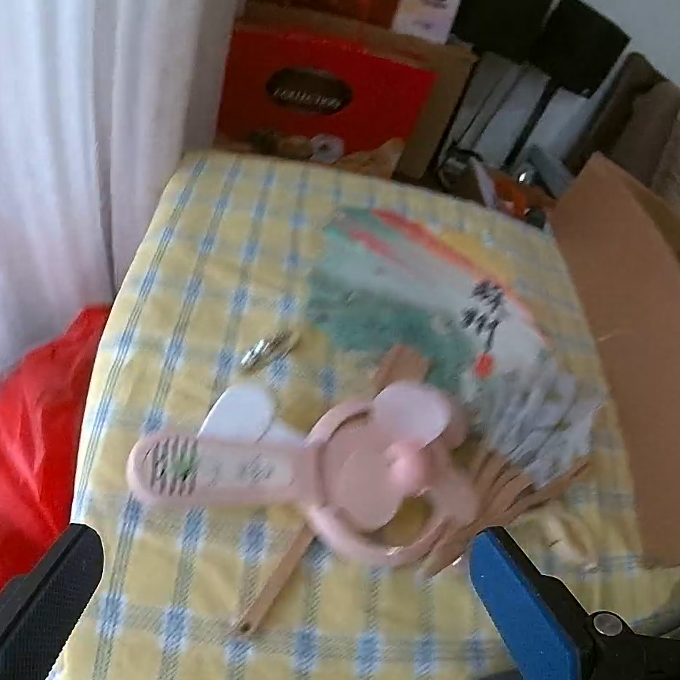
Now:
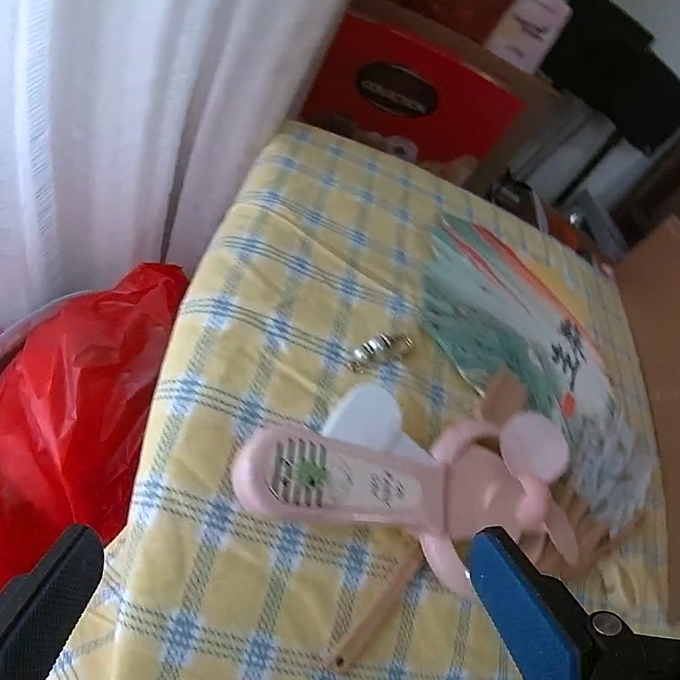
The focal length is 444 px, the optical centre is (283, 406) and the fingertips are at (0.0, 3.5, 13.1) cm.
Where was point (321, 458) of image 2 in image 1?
[192, 454]
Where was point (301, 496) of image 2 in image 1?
[177, 486]
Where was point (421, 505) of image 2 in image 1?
[293, 482]
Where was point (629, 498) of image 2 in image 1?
[566, 446]
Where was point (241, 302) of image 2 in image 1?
[142, 332]
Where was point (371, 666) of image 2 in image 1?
[279, 631]
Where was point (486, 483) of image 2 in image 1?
[361, 455]
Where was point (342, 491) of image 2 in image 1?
[213, 478]
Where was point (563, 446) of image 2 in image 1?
[439, 409]
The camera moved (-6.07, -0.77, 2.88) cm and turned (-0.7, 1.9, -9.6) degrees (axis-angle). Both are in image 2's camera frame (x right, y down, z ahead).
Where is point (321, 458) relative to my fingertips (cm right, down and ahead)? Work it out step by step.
Match in image 1: (192, 454)
Lens distortion: small
Corrected for the turn = (192, 454) rotated by (0.7, -1.9, 9.6) degrees = (170, 432)
Shift in x = 170 − 321 = -151 px
Pixels from centre = 170 − 283 = -113 px
Depth = (focal length × move right − pixels from centre × move ahead) / shift = (444 × (-6.07) − (-113) × 2.88) / (-151) = (-2695.08 − (-325.44)) / (-151) = -2369.64 / (-151) = 15.7 cm
Right of the camera = (x − centre x) × depth / focal length = (321 − 283) × 15.7 / 444 = 1.3 cm
Down from the camera = (y − centre y) × depth / focal length = (458 − 406) × 15.7 / 444 = 1.8 cm
Offset = (right, down, depth) − fingertips = (1.3, 1.8, 15.7) − (0.0, 3.5, 13.1) = (1.3, -1.7, 2.6) cm
Is that point where the fingertips would close? no
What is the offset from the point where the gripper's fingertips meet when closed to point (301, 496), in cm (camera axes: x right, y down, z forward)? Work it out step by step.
Match in image 1: (177, 486)
Lens distortion: small
Corrected for the turn = (177, 486) rotated by (0.7, -1.9, 9.6) degrees = (150, 461)
Shift in x = 150 − 301 = -151 px
Pixels from centre = 150 − 283 = -133 px
Depth = (focal length × move right − pixels from centre × move ahead) / shift = (444 × (-6.07) − (-133) × 2.88) / (-151) = (-2695.08 − (-383.04)) / (-151) = -2312.04 / (-151) = 15.3 cm
Right of the camera = (x − centre x) × depth / focal length = (301 − 283) × 15.3 / 444 = 0.6 cm
Down from the camera = (y − centre y) × depth / focal length = (496 − 406) × 15.3 / 444 = 3.1 cm
Offset = (right, down, depth) − fingertips = (0.6, 3.1, 15.3) − (0.0, 3.5, 13.1) = (0.6, -0.4, 2.2) cm
Is that point where the fingertips would close? no
